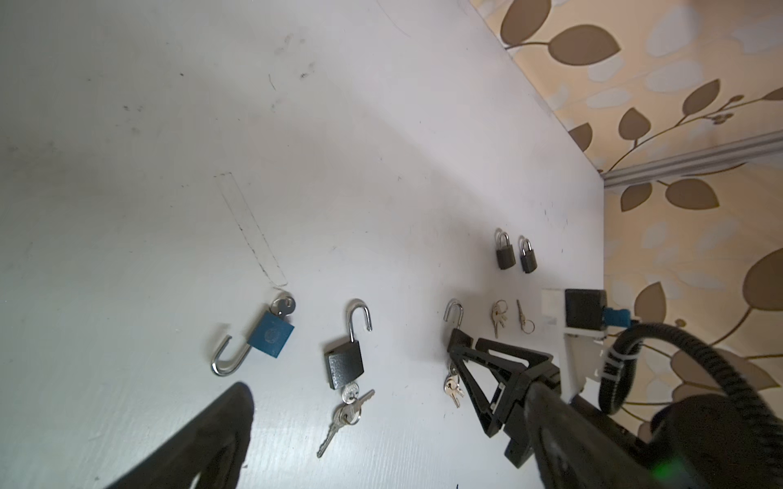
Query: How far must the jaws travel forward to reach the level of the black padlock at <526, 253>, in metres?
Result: 0.328 metres.
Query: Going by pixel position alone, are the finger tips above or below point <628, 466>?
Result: The finger tips appear above point <628, 466> in the image.
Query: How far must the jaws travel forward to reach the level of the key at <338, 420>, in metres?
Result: 0.086 metres.
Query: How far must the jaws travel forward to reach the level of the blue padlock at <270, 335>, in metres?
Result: 0.092 metres.
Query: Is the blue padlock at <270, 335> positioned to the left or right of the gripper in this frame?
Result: Left, I think.
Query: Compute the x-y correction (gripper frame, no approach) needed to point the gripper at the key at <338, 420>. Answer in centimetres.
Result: To line the gripper up with the key at <338, 420> in its own frame, it should move 4.3 centimetres left and 14.6 centimetres down.
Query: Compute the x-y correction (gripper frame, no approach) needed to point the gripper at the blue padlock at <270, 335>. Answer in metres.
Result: In the gripper's own frame, pointing the fingers straight at the blue padlock at <270, 335> calls for a shift of 0.087 metres left and 0.059 metres down.
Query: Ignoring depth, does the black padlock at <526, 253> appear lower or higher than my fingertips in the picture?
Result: The black padlock at <526, 253> is higher in the picture.
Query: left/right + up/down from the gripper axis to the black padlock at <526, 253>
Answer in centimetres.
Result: The gripper should go 22.7 centimetres right and 12.5 centimetres down.
